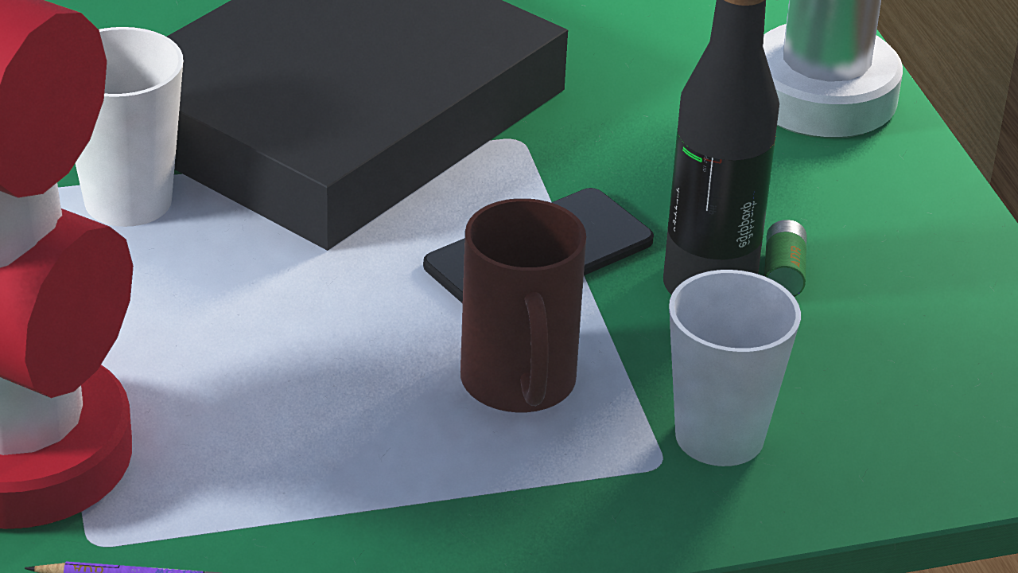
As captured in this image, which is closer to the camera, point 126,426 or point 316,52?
point 126,426

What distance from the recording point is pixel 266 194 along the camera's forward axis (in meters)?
1.596

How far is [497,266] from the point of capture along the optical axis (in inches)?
55.25

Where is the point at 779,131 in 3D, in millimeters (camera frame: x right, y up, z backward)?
(188, 108, -1712)

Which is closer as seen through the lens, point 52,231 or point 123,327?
point 52,231

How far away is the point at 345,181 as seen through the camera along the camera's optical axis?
1.566m

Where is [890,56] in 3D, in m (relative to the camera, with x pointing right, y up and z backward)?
(0.268, 0.162, -1.730)

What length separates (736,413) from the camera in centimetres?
140.4

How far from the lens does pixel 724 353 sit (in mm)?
1370

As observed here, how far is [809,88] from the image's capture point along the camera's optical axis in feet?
5.554

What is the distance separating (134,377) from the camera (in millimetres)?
1477

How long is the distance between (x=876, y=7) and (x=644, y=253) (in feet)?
0.823

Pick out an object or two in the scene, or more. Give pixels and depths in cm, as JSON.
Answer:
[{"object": "box", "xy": [352, 100], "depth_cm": 163.0}]

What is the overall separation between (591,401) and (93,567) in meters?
0.320

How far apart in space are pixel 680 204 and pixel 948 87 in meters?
2.013

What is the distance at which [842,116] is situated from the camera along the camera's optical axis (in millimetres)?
1693

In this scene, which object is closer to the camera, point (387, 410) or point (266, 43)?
point (387, 410)

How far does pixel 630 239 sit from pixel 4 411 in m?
0.441
